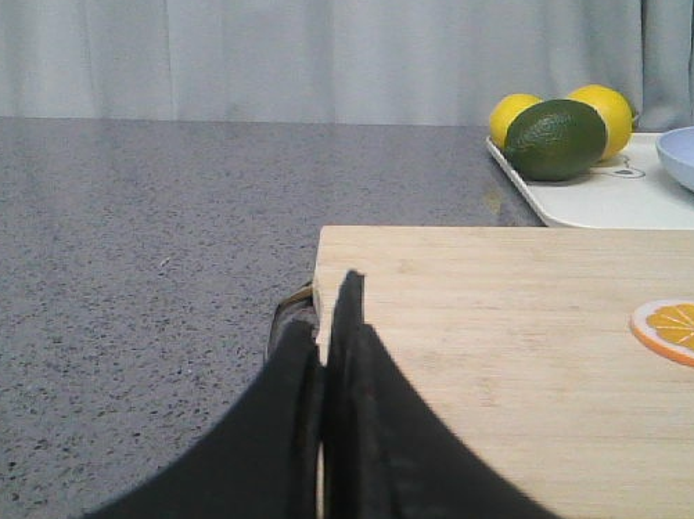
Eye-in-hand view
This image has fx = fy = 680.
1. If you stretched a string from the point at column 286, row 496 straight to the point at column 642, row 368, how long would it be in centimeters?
The vector from the point at column 286, row 496 to the point at column 642, row 368 has a length of 24.7 cm.
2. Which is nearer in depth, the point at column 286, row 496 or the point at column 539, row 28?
Weighing the point at column 286, row 496 against the point at column 539, row 28 for camera distance, the nearer is the point at column 286, row 496.
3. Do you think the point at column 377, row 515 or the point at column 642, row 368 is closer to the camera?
Between the point at column 377, row 515 and the point at column 642, row 368, the one more in the foreground is the point at column 377, row 515.
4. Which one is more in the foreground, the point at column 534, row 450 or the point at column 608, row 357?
Of the two, the point at column 534, row 450 and the point at column 608, row 357, the one nearest the camera is the point at column 534, row 450.
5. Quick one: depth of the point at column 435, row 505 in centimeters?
The z-distance from the camera to the point at column 435, row 505 is 6.8 cm.
